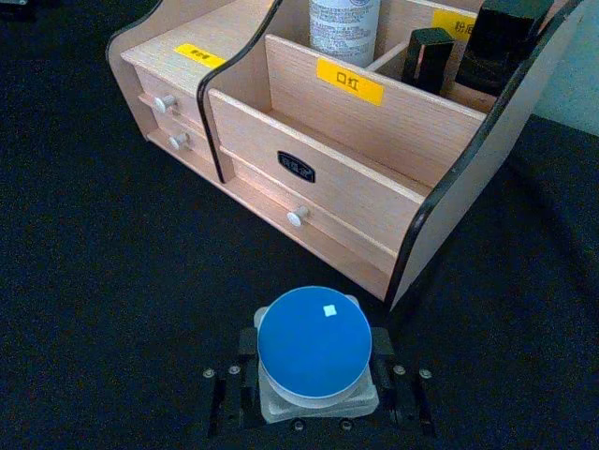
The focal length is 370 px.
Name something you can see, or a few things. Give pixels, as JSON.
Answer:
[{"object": "watermelon frost jar", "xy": [314, 343]}]

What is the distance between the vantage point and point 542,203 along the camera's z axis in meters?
0.282

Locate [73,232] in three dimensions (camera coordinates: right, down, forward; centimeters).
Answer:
(-17.7, 0.6, 28.9)

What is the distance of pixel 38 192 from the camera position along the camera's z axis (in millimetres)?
319

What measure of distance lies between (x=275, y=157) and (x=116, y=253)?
0.144m

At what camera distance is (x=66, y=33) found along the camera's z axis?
513mm

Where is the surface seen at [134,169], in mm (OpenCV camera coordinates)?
(-147, -50, 331)

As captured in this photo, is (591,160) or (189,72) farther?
(591,160)

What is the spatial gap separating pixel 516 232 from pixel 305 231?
154mm

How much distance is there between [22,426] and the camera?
0.679 feet

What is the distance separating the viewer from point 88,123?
378mm

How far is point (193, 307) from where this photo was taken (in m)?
0.246

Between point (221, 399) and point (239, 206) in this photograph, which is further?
point (239, 206)

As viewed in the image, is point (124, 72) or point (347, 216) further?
point (124, 72)

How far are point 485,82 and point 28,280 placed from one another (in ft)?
1.066

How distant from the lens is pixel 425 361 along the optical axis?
0.711 ft

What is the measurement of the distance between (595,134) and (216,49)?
356 millimetres

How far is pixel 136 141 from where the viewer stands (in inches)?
14.00
